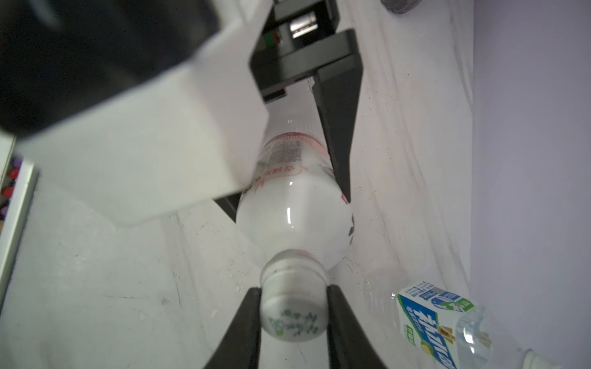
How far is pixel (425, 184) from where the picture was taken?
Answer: 41.3 centimeters
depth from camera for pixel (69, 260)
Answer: 20.7 centimeters
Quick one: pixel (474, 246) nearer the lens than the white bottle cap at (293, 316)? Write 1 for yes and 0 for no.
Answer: 0
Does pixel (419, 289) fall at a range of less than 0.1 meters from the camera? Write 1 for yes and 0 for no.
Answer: 0
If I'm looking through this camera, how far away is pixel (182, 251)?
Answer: 24.5 centimeters
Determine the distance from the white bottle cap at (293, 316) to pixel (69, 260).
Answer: 25.9 centimeters
